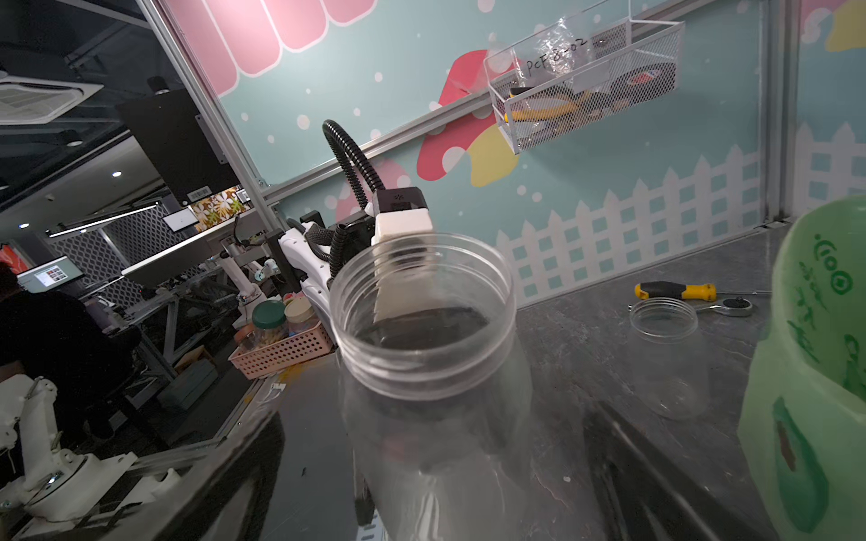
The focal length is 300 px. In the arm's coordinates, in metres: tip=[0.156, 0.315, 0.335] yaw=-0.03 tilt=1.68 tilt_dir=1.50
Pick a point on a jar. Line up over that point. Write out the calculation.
Jar: pixel (665, 339)
Going straight down, the gripper lands: below the picture
Offset right in the picture: about 0.204 m
Offset up in the picture: about 0.212 m
Picture right, in the arm's axes = (cos(yaw), sin(yaw)) = (cos(-0.03), sin(-0.03)) = (1.000, -0.030)
Picture up, in the arm's axes = (-sin(yaw), cos(yaw)) = (0.030, 1.000)
Move = offset right * picture right + offset up * picture up = 0.204 * (1.000, -0.030) + 0.212 * (0.030, 1.000) = (0.210, 0.206) m
New position = tip + move = (0.156, 0.315) + (0.210, 0.206) = (0.366, 0.521) m
Distance to move = sqrt(0.210^2 + 0.206^2) = 0.294 m
Lined up already (within 0.02 m)? 0.294 >= 0.02, so no
